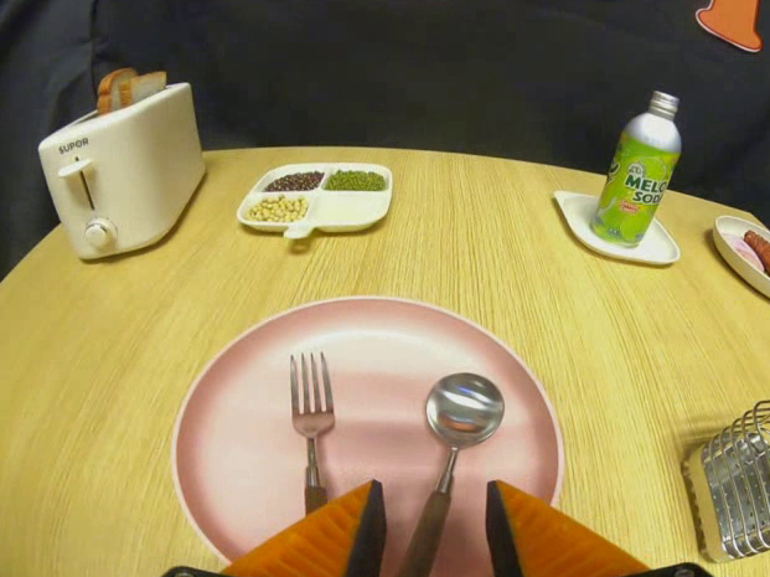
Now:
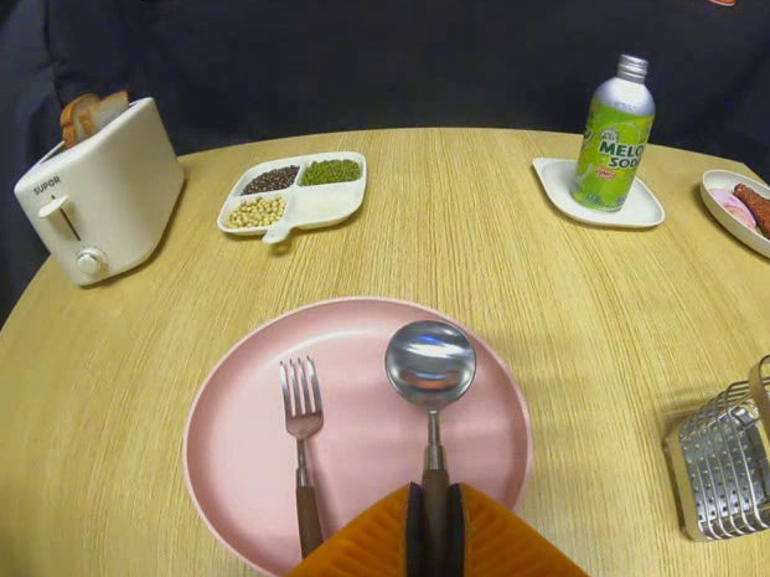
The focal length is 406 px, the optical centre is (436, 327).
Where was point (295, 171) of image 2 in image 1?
[320, 177]
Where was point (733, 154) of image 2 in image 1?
[742, 204]
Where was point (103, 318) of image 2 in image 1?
[101, 294]
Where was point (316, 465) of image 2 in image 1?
[325, 465]
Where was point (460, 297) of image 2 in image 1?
[482, 311]
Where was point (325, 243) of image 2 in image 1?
[346, 247]
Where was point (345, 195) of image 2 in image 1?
[369, 204]
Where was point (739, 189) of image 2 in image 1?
[749, 235]
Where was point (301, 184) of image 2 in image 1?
[326, 188]
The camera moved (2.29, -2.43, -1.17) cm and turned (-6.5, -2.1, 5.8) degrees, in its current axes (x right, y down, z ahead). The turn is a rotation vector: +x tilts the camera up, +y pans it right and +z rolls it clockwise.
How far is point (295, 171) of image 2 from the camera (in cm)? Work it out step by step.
In image 1: (320, 177)
Lens distortion: too large to triangulate
Depth by eye ~ 40.2 cm
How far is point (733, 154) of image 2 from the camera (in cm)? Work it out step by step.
In image 1: (742, 204)
Lens distortion: too large to triangulate
Depth by eye ~ 57.4 cm
